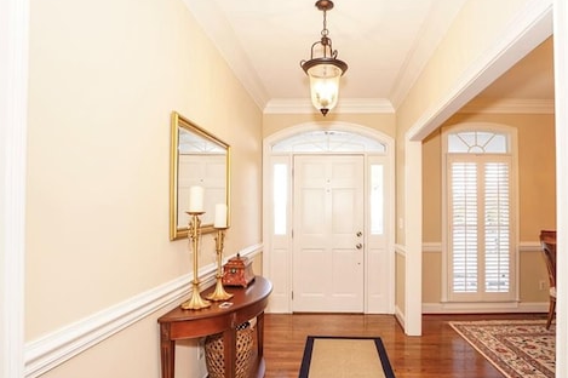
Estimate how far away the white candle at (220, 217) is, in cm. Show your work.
Edges: (220, 203), (220, 228)
Actual size ≈ 15.8 cm
Apparent size = 228 - 203 = 25 px
Focal length ≈ 340 px
Distance from the camera = focal length × actual size / apparent size = 340 × 15.8 / 25 = 214.9 cm
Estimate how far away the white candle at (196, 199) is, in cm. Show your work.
Edges: (195, 185), (195, 213)
Actual size ≈ 15.3 cm
Apparent size = 213 - 185 = 28 px
Distance from the camera = focal length × actual size / apparent size = 340 × 15.3 / 28 = 185.8 cm
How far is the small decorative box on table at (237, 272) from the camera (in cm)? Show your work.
Edges: (239, 253), (239, 287)
Actual size ≈ 24.9 cm
Apparent size = 287 - 253 = 34 px
Distance from the camera = focal length × actual size / apparent size = 340 × 24.9 / 34 = 249.0 cm
